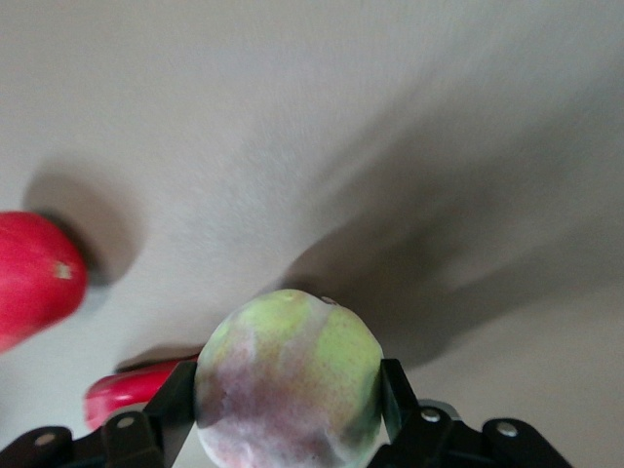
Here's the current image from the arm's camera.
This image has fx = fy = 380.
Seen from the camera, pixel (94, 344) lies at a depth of 10.2in.
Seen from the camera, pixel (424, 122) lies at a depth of 5.1in.
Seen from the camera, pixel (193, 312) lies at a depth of 8.3in.
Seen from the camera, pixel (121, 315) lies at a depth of 9.2in.
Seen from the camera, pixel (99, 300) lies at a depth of 9.3in.
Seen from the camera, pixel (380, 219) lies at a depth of 6.0in.
